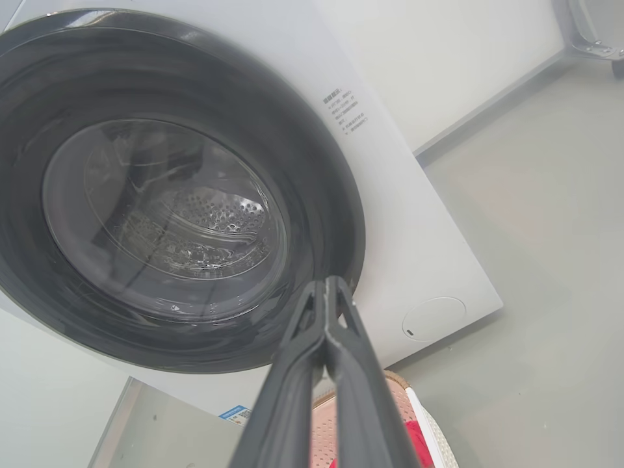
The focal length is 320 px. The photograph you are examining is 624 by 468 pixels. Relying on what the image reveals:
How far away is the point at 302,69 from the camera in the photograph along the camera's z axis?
1.054 feet

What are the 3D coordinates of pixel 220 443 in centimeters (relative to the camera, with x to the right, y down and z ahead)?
(-22.1, 50.5, 73.4)

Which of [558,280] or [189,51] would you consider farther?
[558,280]

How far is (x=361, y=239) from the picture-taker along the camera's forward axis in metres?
0.387

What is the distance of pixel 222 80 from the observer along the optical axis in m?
0.297

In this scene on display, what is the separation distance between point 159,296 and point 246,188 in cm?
21.7

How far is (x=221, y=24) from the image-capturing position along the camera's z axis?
29.8cm

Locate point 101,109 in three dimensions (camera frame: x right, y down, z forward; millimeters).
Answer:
(-207, -122, 325)

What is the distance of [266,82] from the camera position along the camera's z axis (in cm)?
29.6

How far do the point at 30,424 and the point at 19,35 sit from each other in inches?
44.31

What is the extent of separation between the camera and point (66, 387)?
101.1cm

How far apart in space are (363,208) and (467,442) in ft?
1.320

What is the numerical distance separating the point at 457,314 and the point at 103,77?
0.570 m

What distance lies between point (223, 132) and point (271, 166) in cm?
5.7

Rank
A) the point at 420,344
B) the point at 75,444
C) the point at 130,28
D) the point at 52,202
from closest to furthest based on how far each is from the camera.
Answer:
the point at 130,28, the point at 52,202, the point at 420,344, the point at 75,444

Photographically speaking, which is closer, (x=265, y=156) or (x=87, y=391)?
(x=265, y=156)

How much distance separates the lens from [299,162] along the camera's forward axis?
1.123 feet

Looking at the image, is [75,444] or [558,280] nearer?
[558,280]

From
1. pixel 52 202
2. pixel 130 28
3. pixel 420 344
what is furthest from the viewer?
pixel 420 344

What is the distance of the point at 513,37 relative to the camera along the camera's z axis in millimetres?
790

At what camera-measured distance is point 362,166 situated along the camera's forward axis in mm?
375

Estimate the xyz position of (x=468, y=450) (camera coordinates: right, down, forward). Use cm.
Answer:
(23.8, 33.0, 44.8)

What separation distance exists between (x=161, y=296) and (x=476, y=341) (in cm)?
52.6
